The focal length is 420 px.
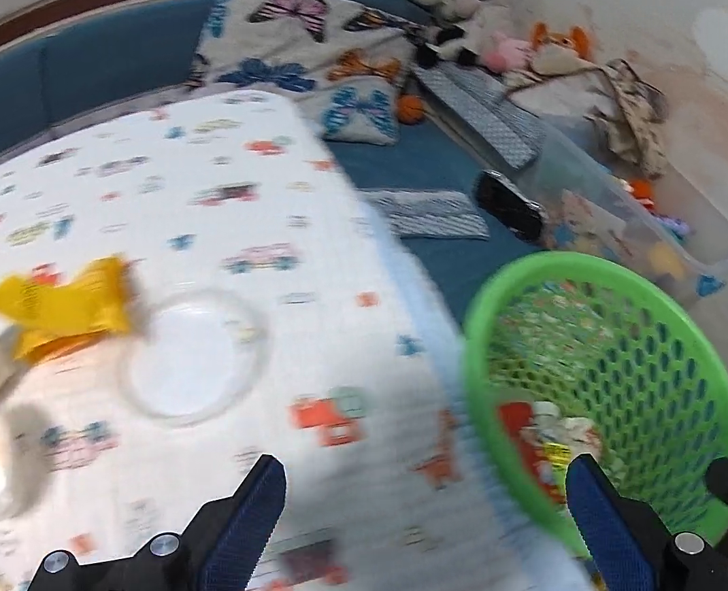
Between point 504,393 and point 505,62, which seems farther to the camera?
point 505,62

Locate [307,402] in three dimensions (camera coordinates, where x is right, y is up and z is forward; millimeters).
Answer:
(-32, -58, 225)

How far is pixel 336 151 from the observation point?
38.51 inches

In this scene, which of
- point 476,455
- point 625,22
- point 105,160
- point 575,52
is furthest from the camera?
point 575,52

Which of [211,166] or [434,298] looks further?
[211,166]

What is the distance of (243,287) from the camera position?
27.4 centimetres

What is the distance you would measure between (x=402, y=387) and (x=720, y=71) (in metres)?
0.93

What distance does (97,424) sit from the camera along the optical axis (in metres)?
0.20

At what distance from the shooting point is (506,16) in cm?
96.2

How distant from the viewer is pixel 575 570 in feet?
0.56

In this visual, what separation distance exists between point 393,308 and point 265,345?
86mm

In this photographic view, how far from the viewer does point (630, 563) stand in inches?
2.35

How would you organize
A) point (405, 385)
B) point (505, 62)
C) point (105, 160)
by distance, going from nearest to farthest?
point (405, 385)
point (105, 160)
point (505, 62)

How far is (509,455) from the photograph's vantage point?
0.21m

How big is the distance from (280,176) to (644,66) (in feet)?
2.97

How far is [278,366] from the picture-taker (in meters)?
0.24

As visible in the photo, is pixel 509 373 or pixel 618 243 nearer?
pixel 509 373

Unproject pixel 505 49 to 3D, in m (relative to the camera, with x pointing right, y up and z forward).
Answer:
(0.351, 0.687, 0.956)

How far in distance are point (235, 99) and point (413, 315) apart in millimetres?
378

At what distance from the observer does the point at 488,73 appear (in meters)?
1.00

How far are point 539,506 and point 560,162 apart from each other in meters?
0.70

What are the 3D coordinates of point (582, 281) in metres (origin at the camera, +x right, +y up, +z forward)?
(0.196, 0.017, 0.342)
